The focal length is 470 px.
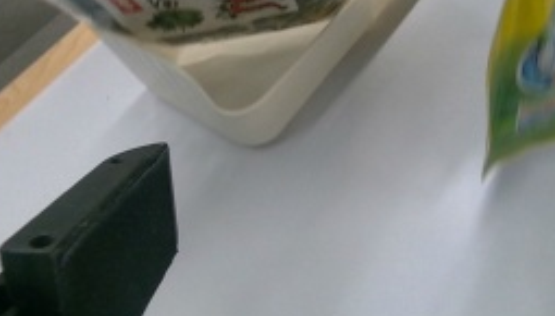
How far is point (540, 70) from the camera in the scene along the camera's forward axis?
0.19 meters

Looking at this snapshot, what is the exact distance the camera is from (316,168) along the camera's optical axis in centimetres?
30.4

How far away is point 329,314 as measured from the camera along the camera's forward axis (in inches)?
10.03

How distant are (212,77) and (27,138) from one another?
0.507 feet

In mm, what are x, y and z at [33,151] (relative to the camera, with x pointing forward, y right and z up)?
(380, -184, 6)

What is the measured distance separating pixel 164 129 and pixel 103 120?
2.20 inches

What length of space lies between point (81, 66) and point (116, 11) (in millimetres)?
178

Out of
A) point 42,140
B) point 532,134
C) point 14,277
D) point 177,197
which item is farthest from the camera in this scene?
point 42,140

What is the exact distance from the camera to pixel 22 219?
1.139ft

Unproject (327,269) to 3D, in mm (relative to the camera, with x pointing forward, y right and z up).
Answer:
(268, 29, -62)

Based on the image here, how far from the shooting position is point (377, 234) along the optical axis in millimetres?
270

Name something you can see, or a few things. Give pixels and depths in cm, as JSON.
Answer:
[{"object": "tray", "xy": [299, 81], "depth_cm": 30.4}]

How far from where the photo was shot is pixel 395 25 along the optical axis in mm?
350

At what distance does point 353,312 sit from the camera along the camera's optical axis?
0.25 metres

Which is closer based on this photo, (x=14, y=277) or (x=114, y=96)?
(x=14, y=277)

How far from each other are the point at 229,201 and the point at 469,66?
0.609 ft

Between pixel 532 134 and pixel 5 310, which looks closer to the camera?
pixel 5 310

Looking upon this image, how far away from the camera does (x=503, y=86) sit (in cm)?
18.3
